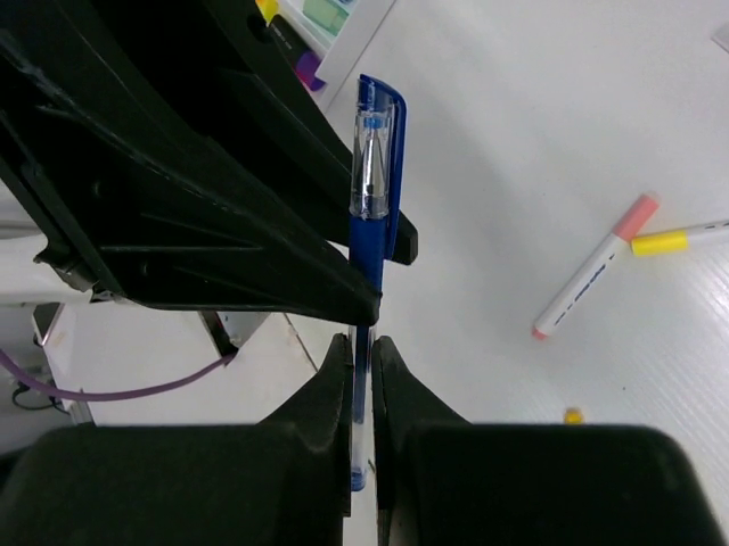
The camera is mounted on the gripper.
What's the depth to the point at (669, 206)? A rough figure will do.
289 mm
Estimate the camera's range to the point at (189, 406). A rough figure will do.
610 mm
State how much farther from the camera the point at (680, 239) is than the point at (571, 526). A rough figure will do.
252 mm
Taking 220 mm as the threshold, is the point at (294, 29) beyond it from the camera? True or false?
True
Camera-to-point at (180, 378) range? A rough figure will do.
620 mm
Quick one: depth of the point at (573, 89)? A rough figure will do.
319 mm
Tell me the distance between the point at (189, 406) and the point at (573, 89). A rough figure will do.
581 mm
